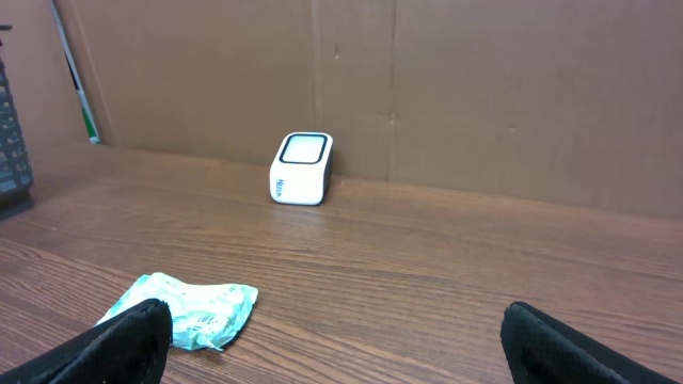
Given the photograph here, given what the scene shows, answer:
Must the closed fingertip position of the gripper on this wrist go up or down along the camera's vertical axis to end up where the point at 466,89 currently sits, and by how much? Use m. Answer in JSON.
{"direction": "up", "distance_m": 0.195}

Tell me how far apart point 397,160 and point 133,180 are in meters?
0.515

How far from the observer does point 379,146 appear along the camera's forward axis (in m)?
0.639

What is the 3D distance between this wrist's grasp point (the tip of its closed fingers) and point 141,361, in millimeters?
49

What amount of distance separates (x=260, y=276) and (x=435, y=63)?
1.359 feet

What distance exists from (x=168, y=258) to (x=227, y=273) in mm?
92

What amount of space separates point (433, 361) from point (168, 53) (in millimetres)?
774

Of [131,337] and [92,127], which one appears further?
[92,127]

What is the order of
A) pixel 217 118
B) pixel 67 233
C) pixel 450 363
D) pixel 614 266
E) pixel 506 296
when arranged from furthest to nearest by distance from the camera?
pixel 217 118
pixel 67 233
pixel 614 266
pixel 506 296
pixel 450 363

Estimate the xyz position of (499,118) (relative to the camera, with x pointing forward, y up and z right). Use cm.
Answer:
(54.3, 11.3, 25.4)

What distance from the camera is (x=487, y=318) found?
0.339 m

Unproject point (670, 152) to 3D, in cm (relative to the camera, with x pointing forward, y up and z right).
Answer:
(47.9, 5.4, 46.4)

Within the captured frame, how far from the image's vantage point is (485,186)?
59.4 cm

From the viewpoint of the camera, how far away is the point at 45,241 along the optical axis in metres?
0.483

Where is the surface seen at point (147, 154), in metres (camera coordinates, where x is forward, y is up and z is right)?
(0.835, 0.089, -0.462)

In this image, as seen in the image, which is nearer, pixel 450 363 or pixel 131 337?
pixel 131 337

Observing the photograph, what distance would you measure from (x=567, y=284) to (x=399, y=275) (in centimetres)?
18.4

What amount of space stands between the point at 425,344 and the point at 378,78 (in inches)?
16.99

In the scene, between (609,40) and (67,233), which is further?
(67,233)

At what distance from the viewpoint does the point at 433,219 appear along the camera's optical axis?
1.701 ft

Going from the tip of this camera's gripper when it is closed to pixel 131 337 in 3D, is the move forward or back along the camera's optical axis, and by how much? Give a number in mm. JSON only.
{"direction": "back", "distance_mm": 17}

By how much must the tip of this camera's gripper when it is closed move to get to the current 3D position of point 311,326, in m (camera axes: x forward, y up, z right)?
(0.239, -0.097, -0.026)

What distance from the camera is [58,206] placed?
23.03 inches

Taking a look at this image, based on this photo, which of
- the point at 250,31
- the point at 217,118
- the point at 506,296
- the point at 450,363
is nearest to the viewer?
the point at 450,363

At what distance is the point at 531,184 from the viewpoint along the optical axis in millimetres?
563

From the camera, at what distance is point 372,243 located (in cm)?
46.4

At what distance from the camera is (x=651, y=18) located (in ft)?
1.421
